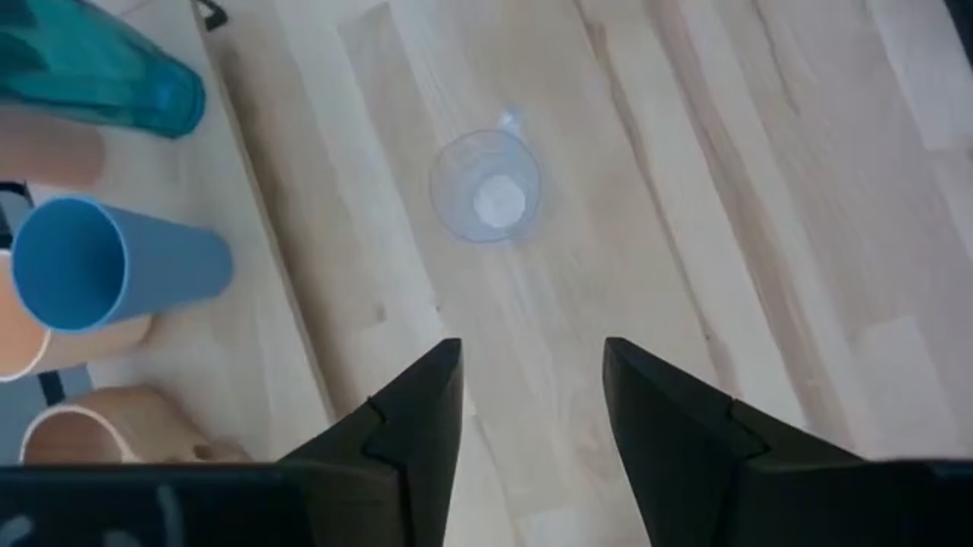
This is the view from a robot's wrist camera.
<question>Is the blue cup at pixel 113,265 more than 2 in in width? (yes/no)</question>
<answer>Yes</answer>
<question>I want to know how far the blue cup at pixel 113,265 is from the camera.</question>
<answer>34.1 cm</answer>
